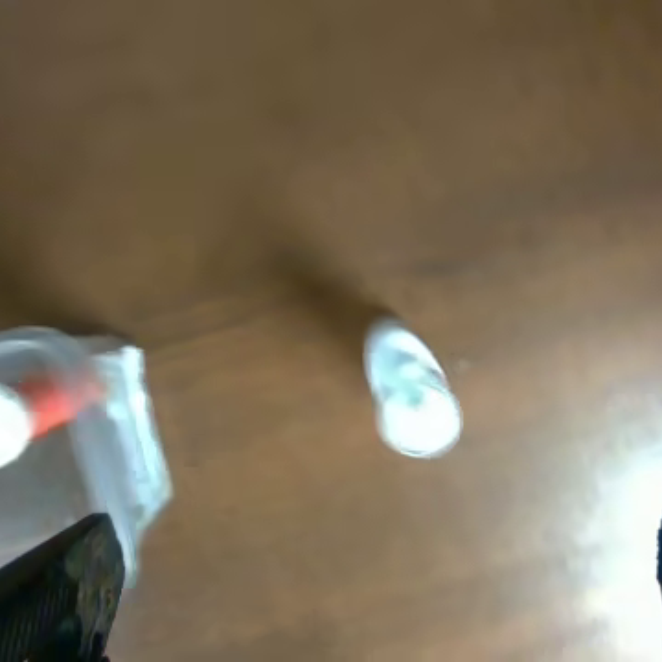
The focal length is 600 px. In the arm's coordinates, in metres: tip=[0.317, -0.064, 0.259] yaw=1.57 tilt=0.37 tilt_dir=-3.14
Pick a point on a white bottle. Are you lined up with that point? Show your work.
White bottle: pixel (410, 390)
Going straight down, the gripper lands at: (368, 385)
Offset right in the image: about 0.017 m
Offset up in the image: about 0.003 m
Image right, in the arm's axes = (cos(yaw), sin(yaw)) = (cos(1.57), sin(1.57)) = (0.001, 1.000)
Image up, in the arm's axes = (-sin(yaw), cos(yaw)) = (-1.000, 0.001)
Move = offset right * image right + offset up * image up = 0.017 * (0.001, 1.000) + 0.003 * (-1.000, 0.001) = (-0.003, 0.017) m
Goal = tip + move = (0.317, -0.064) + (-0.003, 0.017) = (0.314, -0.047) m
Length of the move = sqrt((-0.003)^2 + 0.017^2) = 0.017 m
Lined up (within 0.02 m)? 0.017 < 0.02, so yes
